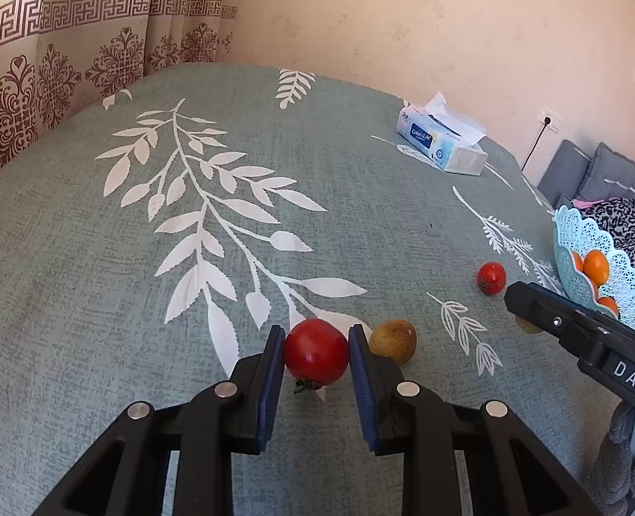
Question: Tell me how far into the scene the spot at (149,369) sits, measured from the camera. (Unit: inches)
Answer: 4.5 inches

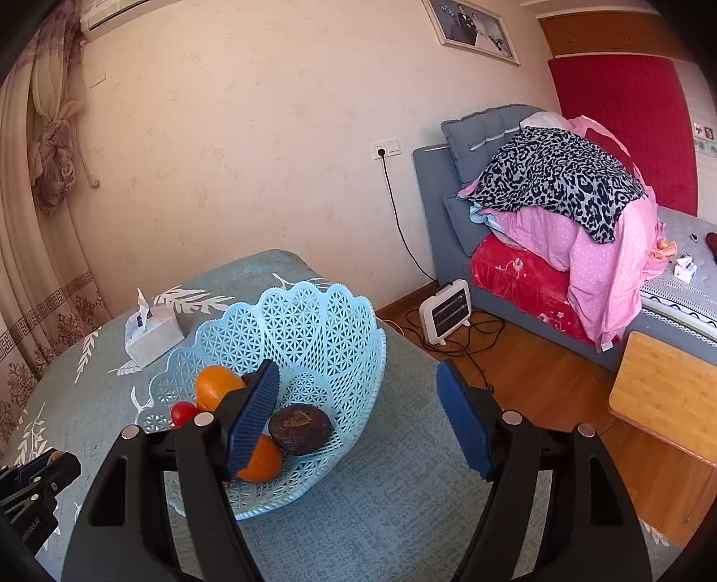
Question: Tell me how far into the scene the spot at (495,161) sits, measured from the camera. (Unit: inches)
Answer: 47.0 inches

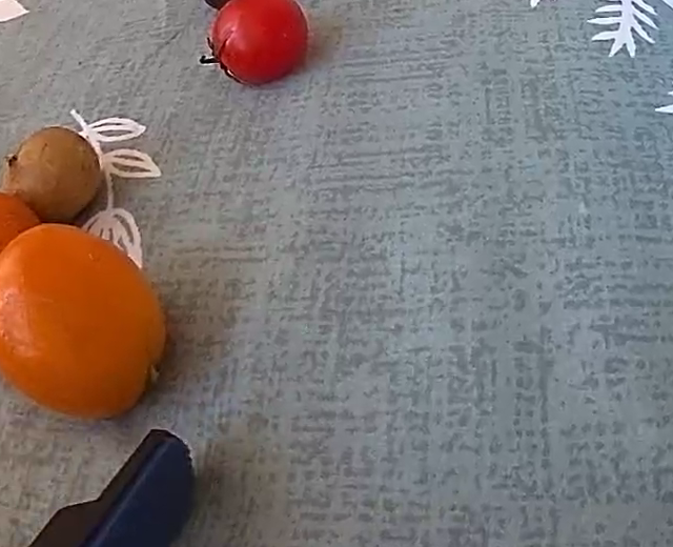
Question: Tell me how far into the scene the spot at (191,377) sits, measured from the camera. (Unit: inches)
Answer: 5.4 inches

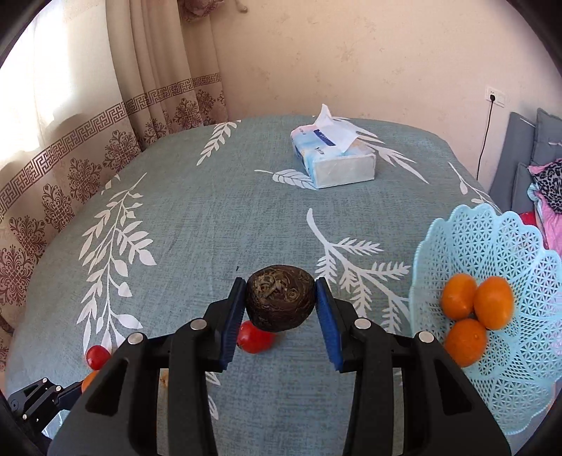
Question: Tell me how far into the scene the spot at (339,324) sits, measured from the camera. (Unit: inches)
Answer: 3.1 inches

